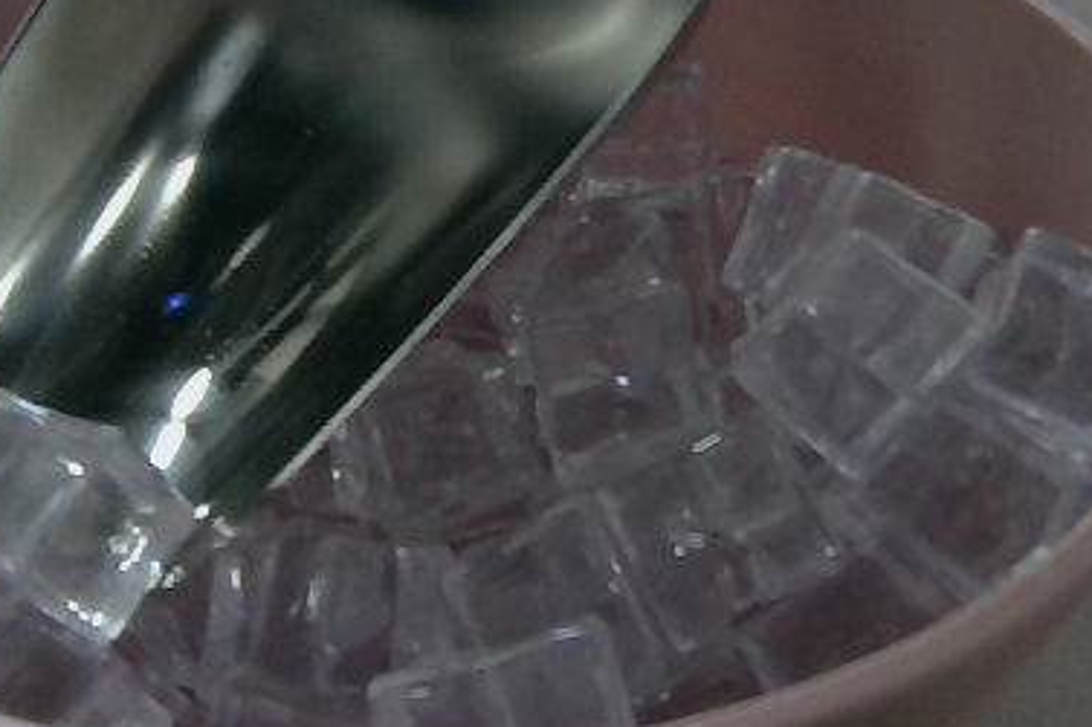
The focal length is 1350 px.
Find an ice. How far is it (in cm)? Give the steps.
Location: (47, 493)
Endpoints: (13, 575), (101, 426)
Span in the image = √((101 - 13)² + (575 - 426)²) = 173 px
Actual span ≈ 2.3 cm
Depth = focal length · actual span / span in the image = 1350 · 2.3 / 173 = 17.9 cm
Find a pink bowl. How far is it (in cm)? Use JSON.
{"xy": [847, 41], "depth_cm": 24.4}
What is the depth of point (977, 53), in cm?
22.4
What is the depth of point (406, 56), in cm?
21.9
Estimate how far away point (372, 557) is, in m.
0.181
